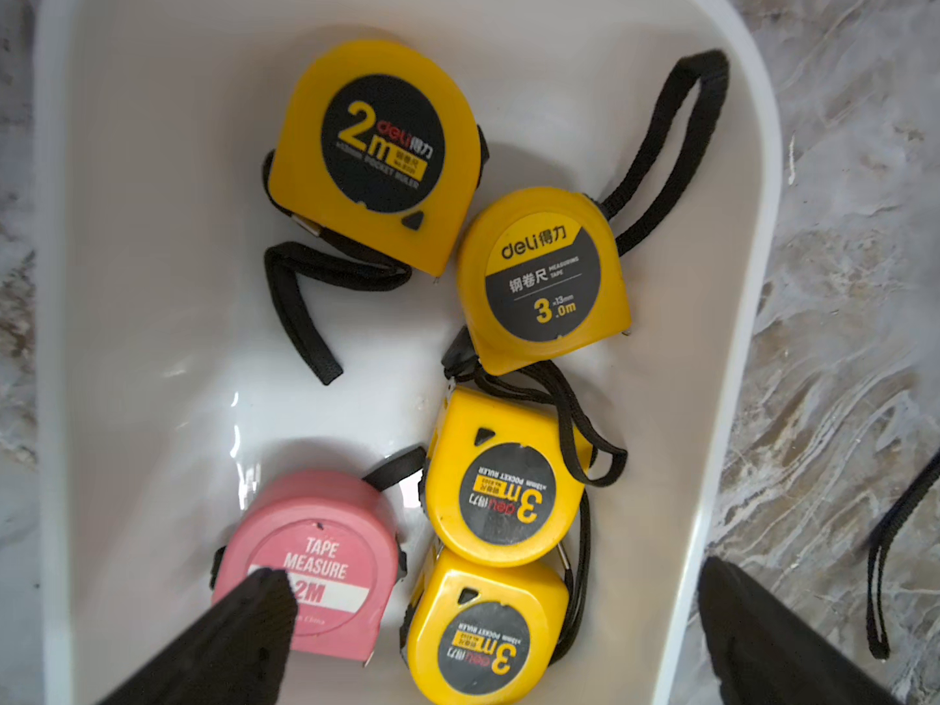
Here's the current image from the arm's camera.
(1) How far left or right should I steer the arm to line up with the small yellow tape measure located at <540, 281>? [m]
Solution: It comes to 0.014 m right.
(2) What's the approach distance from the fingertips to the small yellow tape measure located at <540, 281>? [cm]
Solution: Around 7.3 cm to go.
